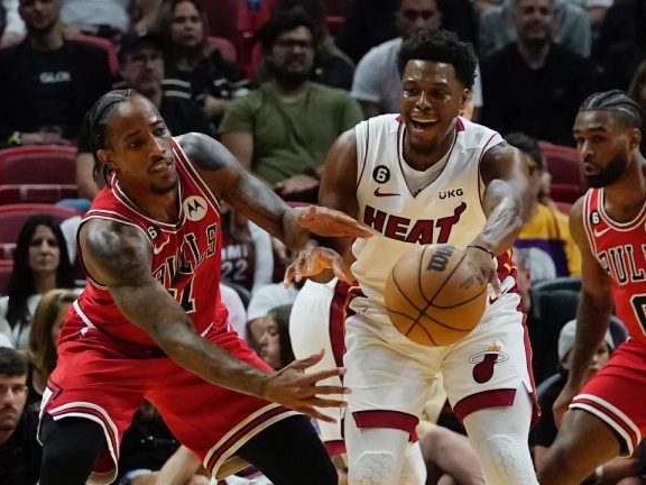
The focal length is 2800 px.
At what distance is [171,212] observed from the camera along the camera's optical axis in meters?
11.4

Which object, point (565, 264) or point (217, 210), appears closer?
point (217, 210)

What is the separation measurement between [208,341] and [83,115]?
443 inches

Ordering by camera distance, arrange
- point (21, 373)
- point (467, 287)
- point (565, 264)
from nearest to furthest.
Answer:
point (467, 287), point (21, 373), point (565, 264)

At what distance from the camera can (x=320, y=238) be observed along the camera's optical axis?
11208 millimetres

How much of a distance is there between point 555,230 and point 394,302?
837 centimetres

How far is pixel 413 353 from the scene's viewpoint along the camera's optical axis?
11.5m

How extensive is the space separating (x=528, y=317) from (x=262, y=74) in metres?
5.48

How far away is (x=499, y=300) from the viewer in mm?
11628

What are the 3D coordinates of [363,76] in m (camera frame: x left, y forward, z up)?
(-0.31, 21.31, 1.26)

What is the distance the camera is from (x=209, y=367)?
1023 centimetres

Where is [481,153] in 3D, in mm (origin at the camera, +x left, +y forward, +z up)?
(-655, 11562, 368)

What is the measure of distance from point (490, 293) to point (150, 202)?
56.0 inches

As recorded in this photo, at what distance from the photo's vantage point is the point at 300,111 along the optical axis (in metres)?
20.3

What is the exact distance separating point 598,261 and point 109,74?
8.74 m

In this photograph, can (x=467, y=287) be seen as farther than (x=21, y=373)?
No

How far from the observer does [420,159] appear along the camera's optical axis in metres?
11.6

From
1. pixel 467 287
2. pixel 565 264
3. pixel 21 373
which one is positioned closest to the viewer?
pixel 467 287

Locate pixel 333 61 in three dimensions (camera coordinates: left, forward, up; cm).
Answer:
(-8, 2216, 143)

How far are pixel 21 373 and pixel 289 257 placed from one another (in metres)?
3.91

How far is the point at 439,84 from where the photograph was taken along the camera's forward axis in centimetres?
1133

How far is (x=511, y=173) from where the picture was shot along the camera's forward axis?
1135 centimetres

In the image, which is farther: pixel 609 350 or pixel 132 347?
pixel 609 350
